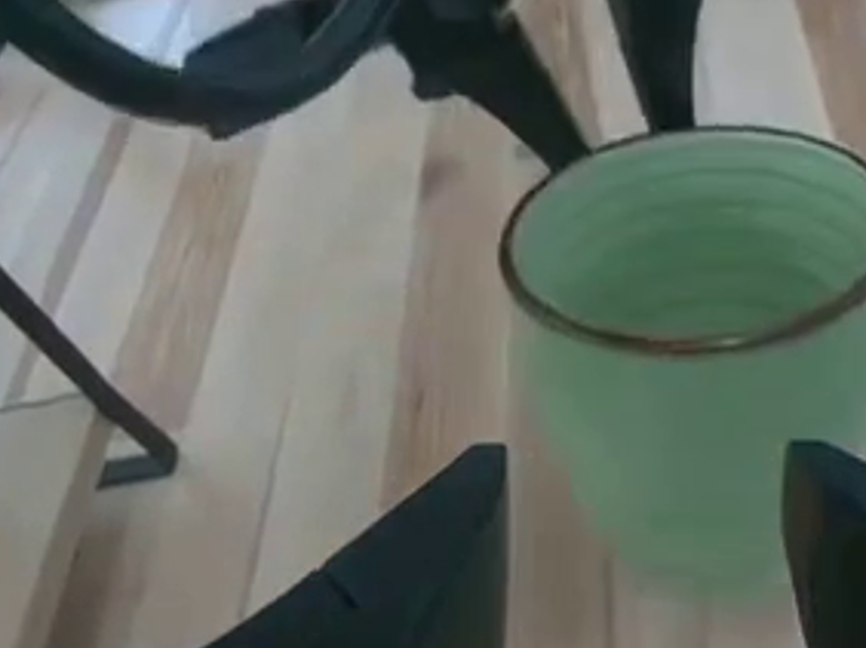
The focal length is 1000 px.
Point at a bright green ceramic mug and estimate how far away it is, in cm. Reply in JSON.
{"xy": [701, 253], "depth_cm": 26.5}
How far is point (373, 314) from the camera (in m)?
0.40
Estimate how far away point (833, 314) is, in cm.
20.5
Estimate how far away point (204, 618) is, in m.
0.33
